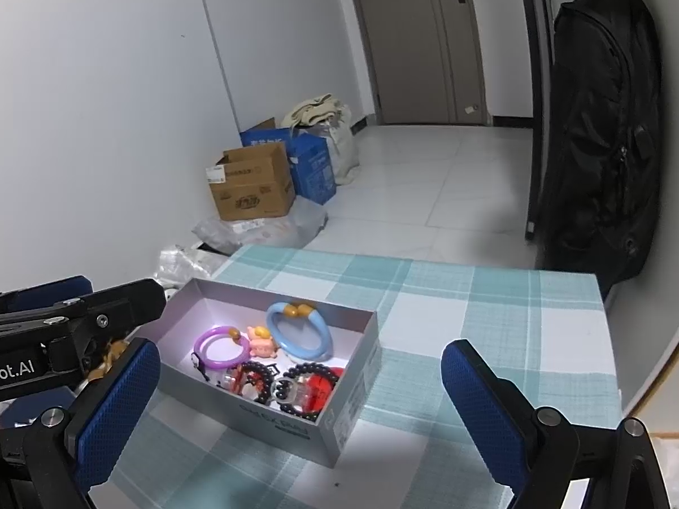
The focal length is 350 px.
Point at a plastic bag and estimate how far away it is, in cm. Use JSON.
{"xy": [294, 230], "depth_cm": 119.9}
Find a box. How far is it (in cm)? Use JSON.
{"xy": [203, 304], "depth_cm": 33.2}
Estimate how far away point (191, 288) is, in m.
0.32
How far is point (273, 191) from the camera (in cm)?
117.7
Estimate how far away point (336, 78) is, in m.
2.10
